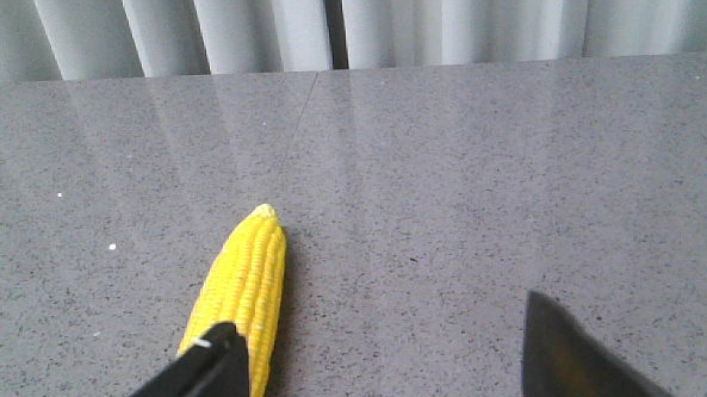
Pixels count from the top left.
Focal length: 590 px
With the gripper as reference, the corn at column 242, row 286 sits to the left.
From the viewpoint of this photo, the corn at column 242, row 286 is thirty-four centimetres away.
